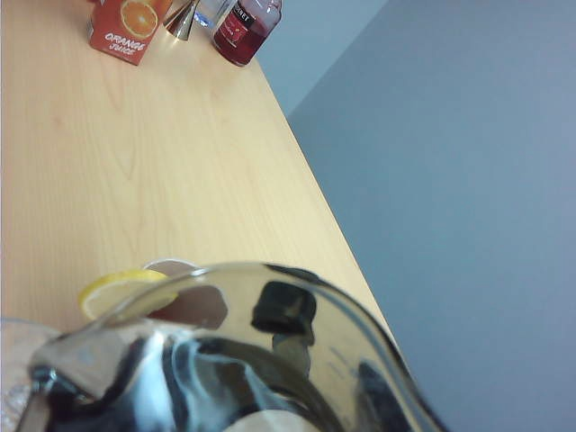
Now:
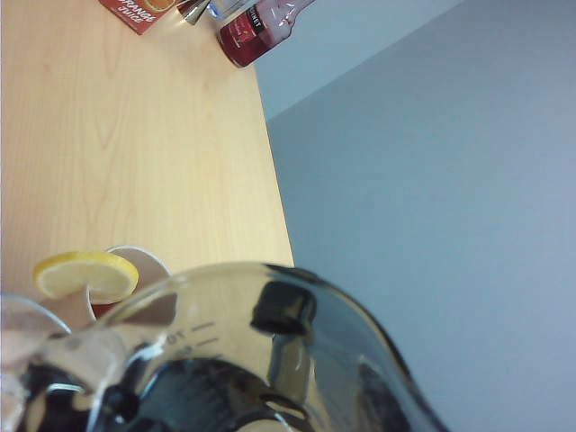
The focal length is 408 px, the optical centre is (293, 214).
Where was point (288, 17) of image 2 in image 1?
[273, 1]
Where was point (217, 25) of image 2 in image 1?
[210, 33]
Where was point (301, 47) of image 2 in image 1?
[304, 28]
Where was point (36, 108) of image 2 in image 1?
[58, 159]
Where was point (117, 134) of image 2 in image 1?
[138, 162]
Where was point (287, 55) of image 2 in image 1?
[293, 41]
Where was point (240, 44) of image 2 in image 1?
[236, 43]
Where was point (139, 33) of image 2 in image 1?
[136, 64]
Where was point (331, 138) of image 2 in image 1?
[359, 108]
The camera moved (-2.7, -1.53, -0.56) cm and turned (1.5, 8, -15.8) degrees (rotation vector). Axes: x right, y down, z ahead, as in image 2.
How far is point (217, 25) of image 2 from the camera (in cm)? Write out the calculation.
In image 1: (210, 33)
Lens distortion: small
Corrected for the turn = (210, 33) rotated by (-1.5, -8, 15.8) degrees = (204, 17)
Disparity in x = 204 - 217 = -13 px
Pixels from centre = 204 - 293 = -89 px
Depth = (focal length × move right - pixels from centre × move ahead) / disparity = (408 × (-2.7) - (-89) × (-0.56)) / (-13) = (-1101.6 - 49.84) / (-13) = -1151.44 / (-13) = 88.6 cm
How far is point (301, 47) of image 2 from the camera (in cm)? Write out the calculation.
In image 1: (304, 28)
Lens distortion: small
Corrected for the turn = (304, 28) rotated by (-1.5, -8, 15.8) degrees = (296, 43)
Disparity in x = 296 - 301 = -5 px, too small to triangulate
Estimated depth ≈ 208.3 cm
